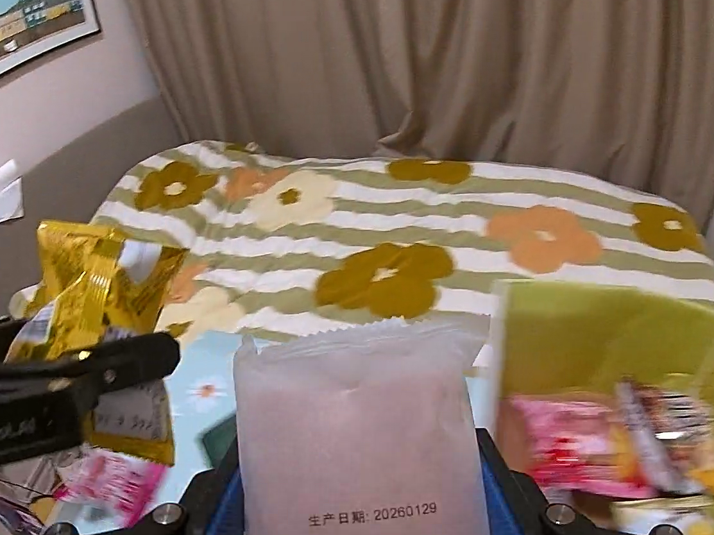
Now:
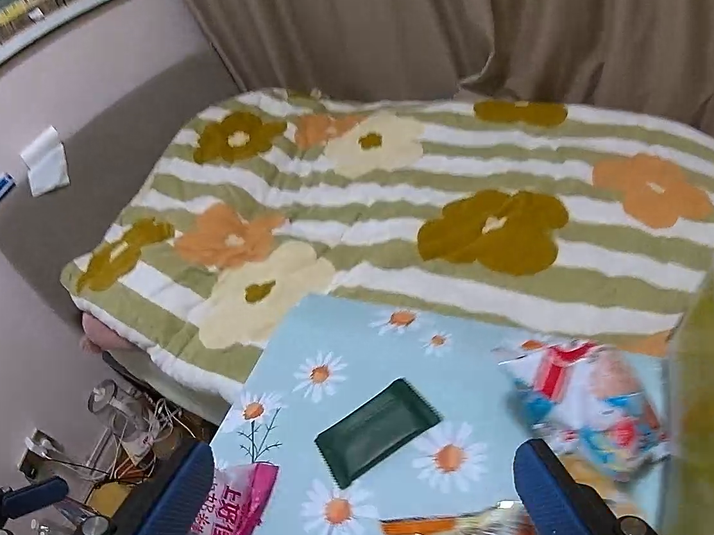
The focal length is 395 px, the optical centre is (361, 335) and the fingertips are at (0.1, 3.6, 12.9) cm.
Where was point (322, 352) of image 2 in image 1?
[211, 374]
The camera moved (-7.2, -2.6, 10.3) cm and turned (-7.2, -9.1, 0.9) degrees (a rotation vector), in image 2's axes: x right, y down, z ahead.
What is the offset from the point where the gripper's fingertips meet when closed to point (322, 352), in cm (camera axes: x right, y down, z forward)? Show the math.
Same point in image 1: (211, 374)
Lens distortion: too large to triangulate
Estimated depth ≈ 38.5 cm
Right of the camera = (x - centre x) * depth / focal length = (322 - 361) * 38.5 / 395 = -3.8 cm
Down from the camera = (y - centre y) * depth / focal length = (352 - 335) * 38.5 / 395 = 1.7 cm
Offset = (right, down, depth) - fingertips = (-3.8, 1.7, 38.5) - (0.1, 3.6, 12.9) = (-3.9, -1.9, 25.6) cm
Between the fingers? no
